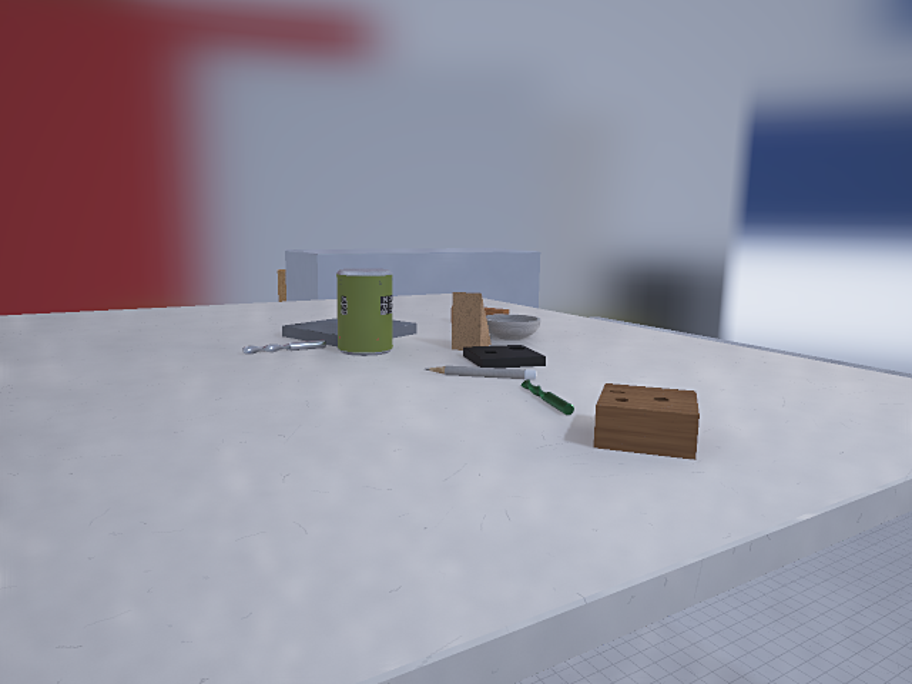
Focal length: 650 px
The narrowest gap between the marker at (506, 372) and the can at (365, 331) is 11.9 centimetres.
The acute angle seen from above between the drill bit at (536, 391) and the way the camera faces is 16 degrees.
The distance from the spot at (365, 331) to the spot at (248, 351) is 15.5 centimetres.
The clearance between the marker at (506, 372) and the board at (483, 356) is 3.5 centimetres.
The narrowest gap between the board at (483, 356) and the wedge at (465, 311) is 2.4 centimetres.
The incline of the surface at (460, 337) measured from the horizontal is 90 degrees.
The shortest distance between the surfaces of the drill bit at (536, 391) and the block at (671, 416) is 2.9 centimetres.
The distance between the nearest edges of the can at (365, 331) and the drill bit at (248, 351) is 2.1 centimetres.
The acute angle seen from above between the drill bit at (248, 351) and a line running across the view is 31 degrees.
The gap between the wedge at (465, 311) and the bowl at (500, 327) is 2.6 centimetres.
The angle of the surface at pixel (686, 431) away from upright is 0 degrees.
